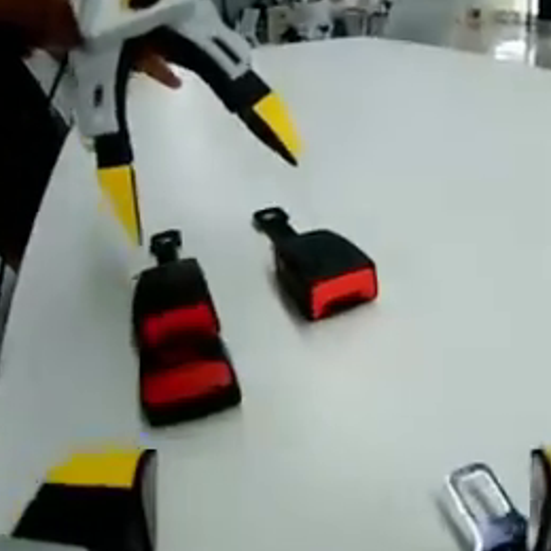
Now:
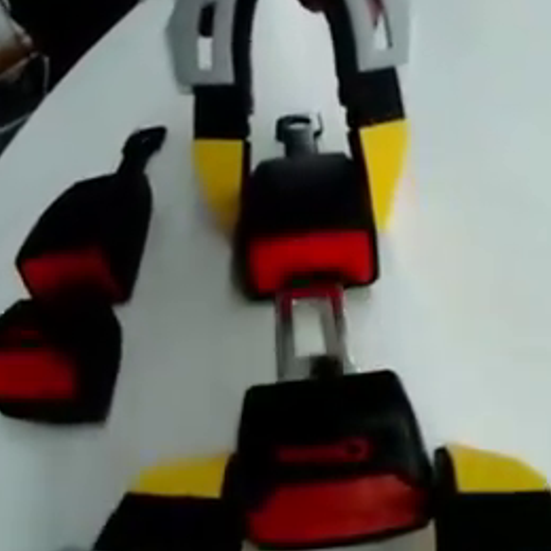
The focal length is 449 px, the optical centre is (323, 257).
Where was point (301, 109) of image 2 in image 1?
[273, 204]
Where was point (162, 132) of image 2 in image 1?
[175, 233]
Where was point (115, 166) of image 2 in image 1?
[146, 261]
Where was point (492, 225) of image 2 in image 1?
[429, 254]
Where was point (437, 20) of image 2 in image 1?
[342, 118]
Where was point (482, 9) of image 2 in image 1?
[373, 101]
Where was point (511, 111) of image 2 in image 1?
[419, 180]
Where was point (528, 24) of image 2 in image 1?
[413, 107]
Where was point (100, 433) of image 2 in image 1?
[237, 416]
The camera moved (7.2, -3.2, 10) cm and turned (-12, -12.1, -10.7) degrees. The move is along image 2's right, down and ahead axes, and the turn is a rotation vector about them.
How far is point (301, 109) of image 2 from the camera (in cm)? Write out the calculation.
Same point in image 1: (273, 204)
Lens distortion: too large to triangulate
Depth by eye: about 29.7 cm
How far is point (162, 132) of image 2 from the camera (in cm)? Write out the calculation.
Same point in image 1: (175, 233)
Lens distortion: too large to triangulate
Depth by eye: about 27.7 cm
